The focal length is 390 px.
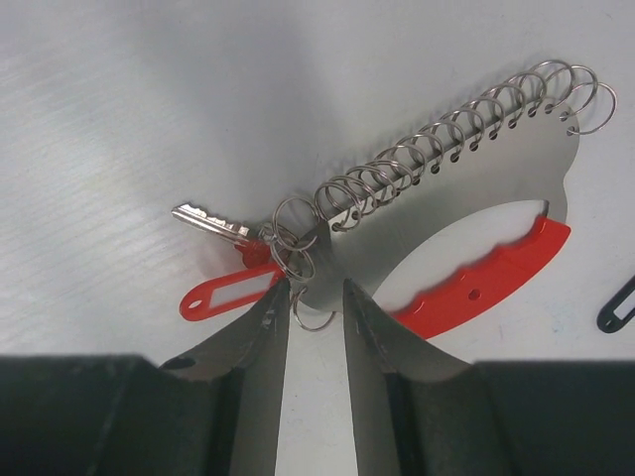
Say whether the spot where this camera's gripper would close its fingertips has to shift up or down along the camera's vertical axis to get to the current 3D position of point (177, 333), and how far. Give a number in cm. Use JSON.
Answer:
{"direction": "down", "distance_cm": 2.3}

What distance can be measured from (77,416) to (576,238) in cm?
23.2

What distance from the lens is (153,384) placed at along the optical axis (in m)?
0.036

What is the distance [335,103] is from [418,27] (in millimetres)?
43

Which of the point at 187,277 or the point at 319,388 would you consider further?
the point at 319,388

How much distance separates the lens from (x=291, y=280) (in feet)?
0.575

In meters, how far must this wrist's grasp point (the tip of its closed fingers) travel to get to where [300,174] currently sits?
0.048

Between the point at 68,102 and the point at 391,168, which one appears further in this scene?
the point at 391,168

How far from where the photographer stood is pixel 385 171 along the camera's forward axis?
167 millimetres

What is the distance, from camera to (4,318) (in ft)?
0.513

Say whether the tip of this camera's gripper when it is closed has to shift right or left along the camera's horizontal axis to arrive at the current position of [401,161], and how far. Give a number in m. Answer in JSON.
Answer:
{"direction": "right", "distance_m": 0.037}

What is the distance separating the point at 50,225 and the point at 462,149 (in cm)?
17.3

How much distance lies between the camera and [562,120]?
0.177 m

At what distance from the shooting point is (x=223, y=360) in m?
0.074

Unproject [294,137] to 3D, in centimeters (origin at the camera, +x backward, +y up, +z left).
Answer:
(-15.5, 4.2, 1.0)

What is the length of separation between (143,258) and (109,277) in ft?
0.053

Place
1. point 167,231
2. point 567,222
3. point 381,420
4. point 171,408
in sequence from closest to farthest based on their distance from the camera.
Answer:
point 171,408
point 381,420
point 167,231
point 567,222

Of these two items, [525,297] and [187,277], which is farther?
[525,297]

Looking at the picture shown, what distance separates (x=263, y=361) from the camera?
3.11 inches

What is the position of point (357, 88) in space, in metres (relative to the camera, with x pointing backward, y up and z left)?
(-0.153, 0.061, -0.015)

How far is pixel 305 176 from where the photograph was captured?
0.529 feet

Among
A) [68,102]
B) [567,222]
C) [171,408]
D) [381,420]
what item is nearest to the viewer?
[171,408]

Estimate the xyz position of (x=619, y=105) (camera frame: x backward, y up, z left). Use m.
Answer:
(-0.180, 0.065, -0.141)

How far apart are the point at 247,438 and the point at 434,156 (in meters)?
0.142

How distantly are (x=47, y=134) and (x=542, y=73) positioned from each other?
0.200 metres

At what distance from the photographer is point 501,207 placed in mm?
186

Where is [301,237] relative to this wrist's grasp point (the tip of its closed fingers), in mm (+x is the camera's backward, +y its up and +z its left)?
(-21, 20, 6)
